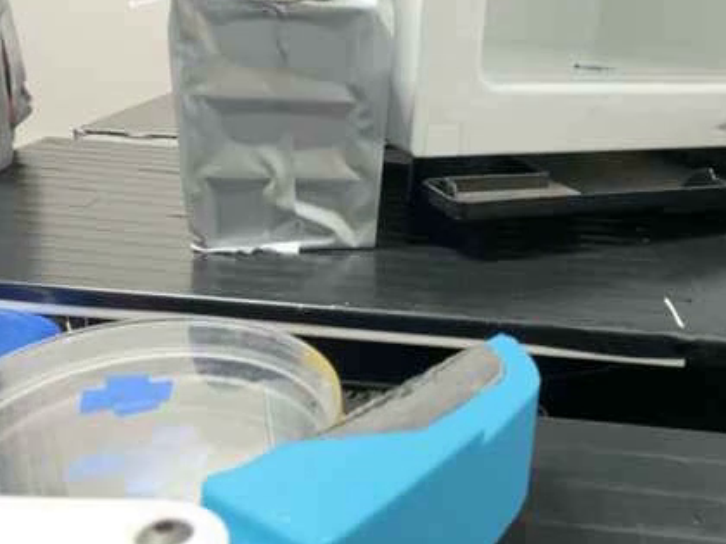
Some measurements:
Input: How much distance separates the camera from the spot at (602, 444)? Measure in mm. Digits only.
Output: 211
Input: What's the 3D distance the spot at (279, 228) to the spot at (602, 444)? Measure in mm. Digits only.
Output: 199
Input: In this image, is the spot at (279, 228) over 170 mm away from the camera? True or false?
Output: true
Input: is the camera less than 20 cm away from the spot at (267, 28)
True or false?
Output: false
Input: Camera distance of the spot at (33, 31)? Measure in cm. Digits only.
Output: 117.4
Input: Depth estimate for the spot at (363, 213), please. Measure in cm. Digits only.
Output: 36.5
